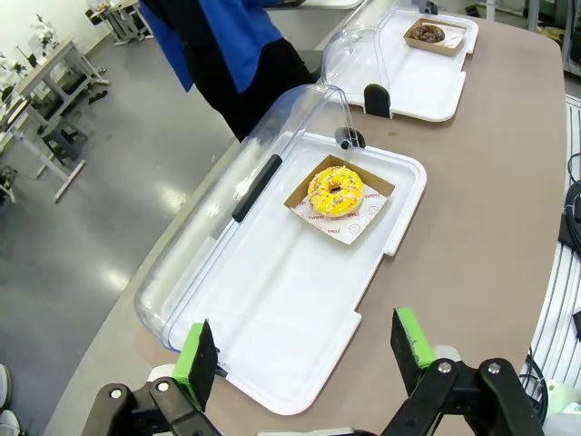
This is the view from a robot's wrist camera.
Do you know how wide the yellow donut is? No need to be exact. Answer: 9cm
